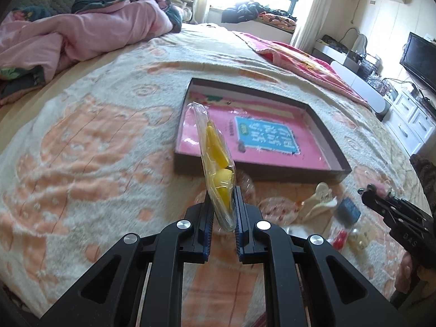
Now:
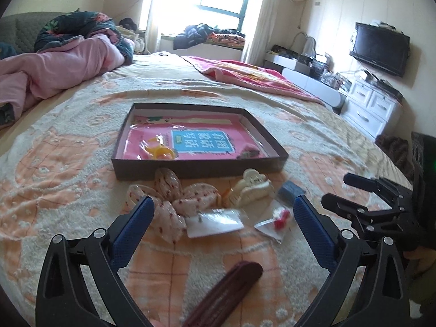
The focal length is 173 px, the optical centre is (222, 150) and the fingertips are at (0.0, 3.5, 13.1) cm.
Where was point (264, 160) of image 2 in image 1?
[332, 172]
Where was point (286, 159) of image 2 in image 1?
[348, 173]
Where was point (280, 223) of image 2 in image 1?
[338, 244]
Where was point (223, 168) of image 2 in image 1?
[293, 174]
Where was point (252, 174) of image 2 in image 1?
[323, 189]
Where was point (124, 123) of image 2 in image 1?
[183, 100]
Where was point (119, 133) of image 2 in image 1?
[179, 112]
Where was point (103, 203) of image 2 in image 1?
[157, 203]
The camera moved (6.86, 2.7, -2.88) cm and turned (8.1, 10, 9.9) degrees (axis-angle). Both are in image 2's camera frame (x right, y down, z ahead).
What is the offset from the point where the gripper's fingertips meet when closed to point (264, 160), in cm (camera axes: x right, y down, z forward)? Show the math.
In image 1: (332, 172)
Lens distortion: too large to triangulate
Depth: about 28.7 cm
Right of the camera = (x - centre x) * depth / focal length = (264 - 222) * 28.7 / 173 = 7.0 cm
Down from the camera = (y - centre y) * depth / focal length = (160 - 150) * 28.7 / 173 = 1.7 cm
From the fingertips = (right, down, depth) - fingertips = (7.0, 1.7, 28.7) - (0.0, 3.5, 13.1) = (7.0, -1.8, 15.6) cm
Between the fingers? no
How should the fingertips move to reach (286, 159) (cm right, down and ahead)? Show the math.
In image 1: (348, 173)
Lens distortion: too large to triangulate
Depth: about 30.7 cm
Right of the camera: about 11.9 cm
Down from the camera: about 1.6 cm
From the fingertips = (right, down, depth) - fingertips = (11.9, 1.6, 30.7) - (0.0, 3.5, 13.1) = (11.9, -1.9, 17.6) cm
Between the fingers? no
